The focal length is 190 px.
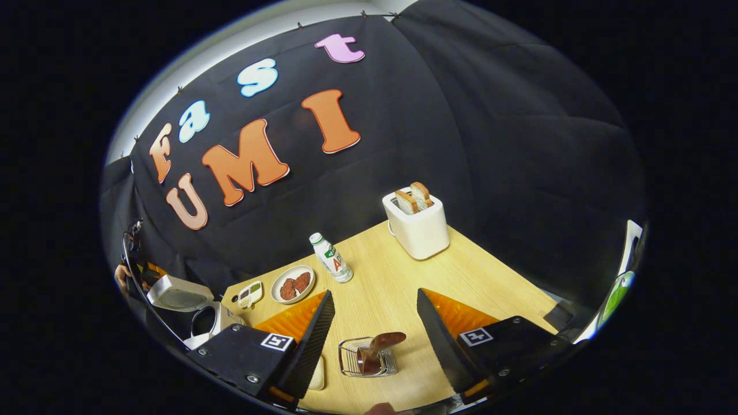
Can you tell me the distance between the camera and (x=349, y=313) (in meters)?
0.43

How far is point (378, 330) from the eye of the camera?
34.6 cm

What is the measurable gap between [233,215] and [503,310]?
41.23 inches

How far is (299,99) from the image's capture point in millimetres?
608

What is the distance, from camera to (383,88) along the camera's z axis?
671 mm

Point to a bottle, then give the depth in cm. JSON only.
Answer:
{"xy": [332, 258], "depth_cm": 51.8}

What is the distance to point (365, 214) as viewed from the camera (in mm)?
890

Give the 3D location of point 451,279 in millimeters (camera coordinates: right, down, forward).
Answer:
(204, 193, 404)

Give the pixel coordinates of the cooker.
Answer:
(216, 320)

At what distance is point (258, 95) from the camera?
536mm

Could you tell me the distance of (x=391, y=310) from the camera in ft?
1.28

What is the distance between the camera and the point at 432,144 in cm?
81.3

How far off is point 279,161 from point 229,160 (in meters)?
0.25

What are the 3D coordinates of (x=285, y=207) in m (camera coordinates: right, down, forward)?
(-0.386, -0.022, 0.775)

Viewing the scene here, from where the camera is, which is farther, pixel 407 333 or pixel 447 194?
pixel 447 194

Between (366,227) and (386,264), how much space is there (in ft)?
1.22

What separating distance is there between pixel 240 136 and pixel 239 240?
561 mm

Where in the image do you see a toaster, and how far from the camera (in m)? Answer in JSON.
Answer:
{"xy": [418, 225], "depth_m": 0.451}

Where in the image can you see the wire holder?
[391, 363]

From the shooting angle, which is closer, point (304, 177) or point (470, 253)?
point (470, 253)

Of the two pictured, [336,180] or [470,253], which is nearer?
[470,253]

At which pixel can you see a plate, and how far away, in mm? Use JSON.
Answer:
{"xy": [292, 284], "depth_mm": 625}

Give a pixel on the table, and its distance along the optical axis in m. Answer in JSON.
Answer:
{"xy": [473, 277], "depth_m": 0.377}
